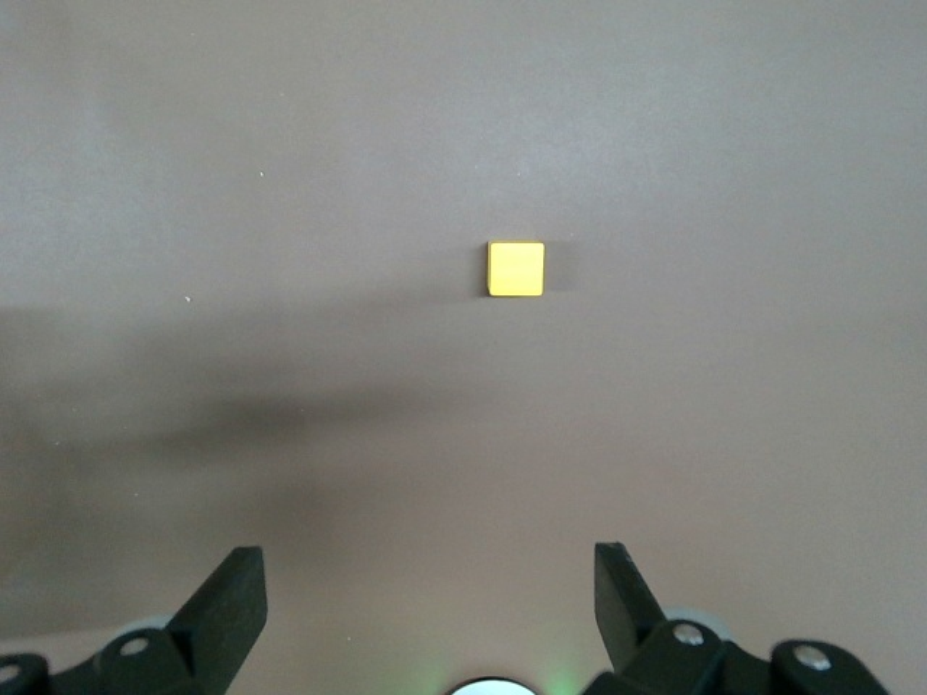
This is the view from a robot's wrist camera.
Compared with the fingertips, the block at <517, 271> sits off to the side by 6.3 centimetres right.
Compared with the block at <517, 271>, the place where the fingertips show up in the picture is lower.
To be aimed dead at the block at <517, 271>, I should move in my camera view up.
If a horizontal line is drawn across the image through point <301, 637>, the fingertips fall above it.
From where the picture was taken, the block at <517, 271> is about 53.4 centimetres away.
